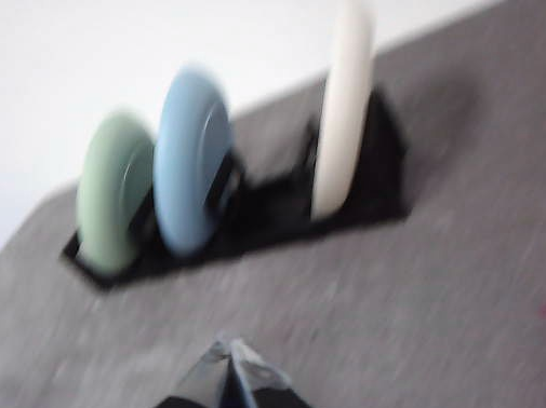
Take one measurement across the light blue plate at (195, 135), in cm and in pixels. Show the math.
Actual size: about 18.1 cm
Edge pixels: (178, 254), (203, 75)
Apparent size = sqrt((203 - 178)^2 + (254 - 75)^2) = 181 px
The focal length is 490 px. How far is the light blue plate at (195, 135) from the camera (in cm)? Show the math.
Distance = focal length * actual size / apparent size = 490 * 18.1 / 181 = 49.0 cm
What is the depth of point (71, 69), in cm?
84.8
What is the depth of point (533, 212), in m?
0.365
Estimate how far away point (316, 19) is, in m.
0.703
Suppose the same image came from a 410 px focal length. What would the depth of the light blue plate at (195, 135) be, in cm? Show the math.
Distance = focal length * actual size / apparent size = 410 * 18.1 / 181 = 41.0 cm
